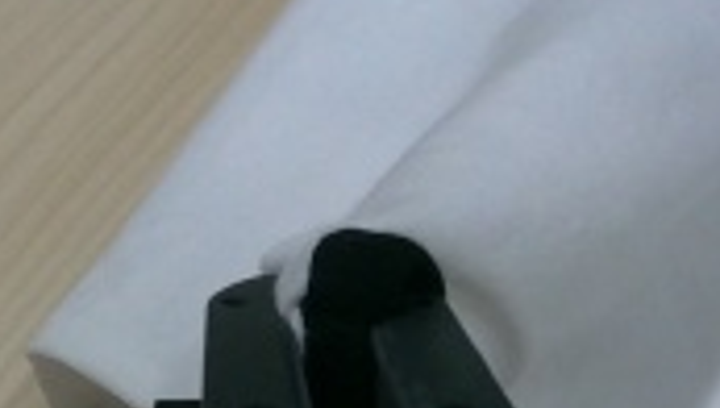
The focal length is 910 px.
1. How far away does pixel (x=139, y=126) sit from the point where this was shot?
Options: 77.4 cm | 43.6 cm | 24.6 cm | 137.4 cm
24.6 cm
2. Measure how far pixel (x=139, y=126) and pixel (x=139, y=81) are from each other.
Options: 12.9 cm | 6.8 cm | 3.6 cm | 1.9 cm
1.9 cm
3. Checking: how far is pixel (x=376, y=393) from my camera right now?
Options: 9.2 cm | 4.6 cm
9.2 cm
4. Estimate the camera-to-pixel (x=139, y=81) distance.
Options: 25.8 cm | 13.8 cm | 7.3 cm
25.8 cm
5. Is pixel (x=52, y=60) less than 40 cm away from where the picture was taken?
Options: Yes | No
Yes
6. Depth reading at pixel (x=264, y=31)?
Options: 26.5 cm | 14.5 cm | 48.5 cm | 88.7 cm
26.5 cm
